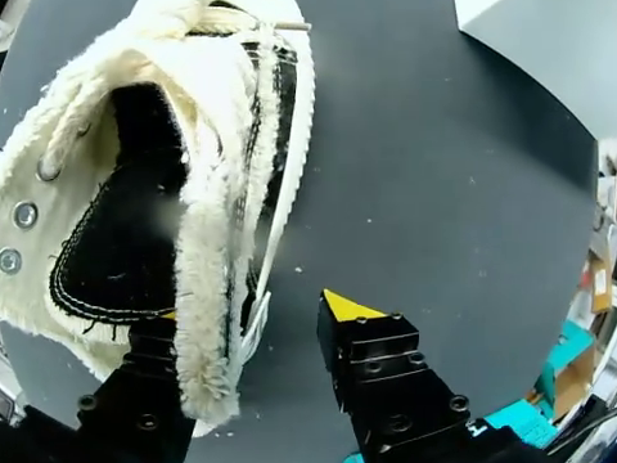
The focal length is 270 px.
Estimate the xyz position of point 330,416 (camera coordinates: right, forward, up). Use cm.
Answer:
(2.2, 17.9, -14.6)

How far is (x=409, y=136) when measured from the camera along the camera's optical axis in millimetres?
146

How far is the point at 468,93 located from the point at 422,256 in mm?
117

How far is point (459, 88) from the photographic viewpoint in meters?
0.146

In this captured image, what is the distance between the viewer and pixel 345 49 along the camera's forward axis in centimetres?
13.0

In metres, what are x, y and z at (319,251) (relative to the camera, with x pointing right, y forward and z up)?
(0.006, 0.150, -0.011)

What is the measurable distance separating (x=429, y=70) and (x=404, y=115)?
41 millimetres

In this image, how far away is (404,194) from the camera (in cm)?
15.2

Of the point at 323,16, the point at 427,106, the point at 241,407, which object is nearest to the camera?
the point at 323,16

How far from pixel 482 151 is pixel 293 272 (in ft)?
0.497

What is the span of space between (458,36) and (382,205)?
0.467ft

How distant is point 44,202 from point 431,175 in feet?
0.627

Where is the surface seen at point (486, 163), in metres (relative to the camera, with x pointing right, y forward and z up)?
(0.128, 0.159, 0.043)

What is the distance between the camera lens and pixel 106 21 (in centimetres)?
10.0

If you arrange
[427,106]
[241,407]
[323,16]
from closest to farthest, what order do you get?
1. [323,16]
2. [427,106]
3. [241,407]

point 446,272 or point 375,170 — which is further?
point 446,272

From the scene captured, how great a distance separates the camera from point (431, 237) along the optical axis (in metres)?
0.161

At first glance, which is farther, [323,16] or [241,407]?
[241,407]

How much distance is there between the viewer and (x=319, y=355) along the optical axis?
0.165 metres

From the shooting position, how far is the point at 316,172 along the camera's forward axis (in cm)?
14.2

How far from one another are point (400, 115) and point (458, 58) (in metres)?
0.074

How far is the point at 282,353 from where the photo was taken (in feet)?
0.525
